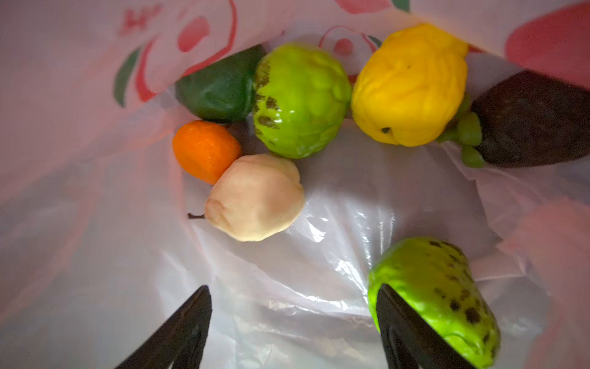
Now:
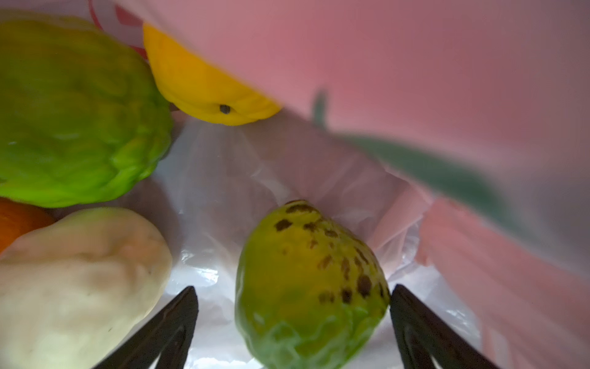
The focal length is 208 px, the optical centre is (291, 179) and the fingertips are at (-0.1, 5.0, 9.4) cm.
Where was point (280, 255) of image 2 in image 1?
[423, 254]
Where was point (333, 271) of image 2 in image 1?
[454, 286]
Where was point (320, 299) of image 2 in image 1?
[435, 289]
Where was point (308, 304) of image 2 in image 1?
[426, 288]
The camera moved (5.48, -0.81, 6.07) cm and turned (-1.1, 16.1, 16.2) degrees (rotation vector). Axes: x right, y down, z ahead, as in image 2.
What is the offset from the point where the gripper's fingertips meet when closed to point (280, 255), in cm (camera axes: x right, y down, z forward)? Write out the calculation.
Match in image 1: (423, 254)
Lens distortion: small
With the camera's turn undone = (423, 254) rotated by (1.1, -16.1, -16.2) degrees = (364, 213)
Shift in x = 364 - 280 = 84 px
Pixels from centre = 364 - 291 = 73 px
Depth = (focal length × move right - pixels from centre × move ahead) / shift = (208 × 5.48 - 73 × 6.07) / 84 = (1139.84 - 443.11) / 84 = 696.73 / 84 = 8.3 cm
Right of the camera = (x - centre x) × depth / focal length = (280 - 291) × 8.3 / 208 = -0.4 cm
Down from the camera = (y - centre y) × depth / focal length = (255 - 179) × 8.3 / 208 = 3.0 cm
Offset = (right, down, depth) - fingertips = (-0.4, 3.0, 8.3) - (-0.1, 5.0, 9.4) = (-0.3, -2.0, -1.1) cm
If I closed now, would that point be between the fingertips? no
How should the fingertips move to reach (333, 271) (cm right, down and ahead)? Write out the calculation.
Match in image 1: (454, 286)
Lens distortion: small
With the camera's turn undone = (454, 286) rotated by (1.1, -16.1, -16.2) degrees = (392, 230)
Shift in x = 392 - 333 = 59 px
Pixels from centre = 392 - 291 = 101 px
Depth = (focal length × move right - pixels from centre × move ahead) / shift = (208 × 5.48 - 101 × 6.07) / 59 = (1139.84 - 613.07) / 59 = 526.77 / 59 = 8.9 cm
Right of the camera ≈ 1.8 cm
Down from the camera ≈ 3.7 cm
Offset = (right, down, depth) - fingertips = (1.8, 3.7, 8.9) - (-0.1, 5.0, 9.4) = (1.9, -1.3, -0.5) cm
If I closed now, would that point be between the fingertips? maybe
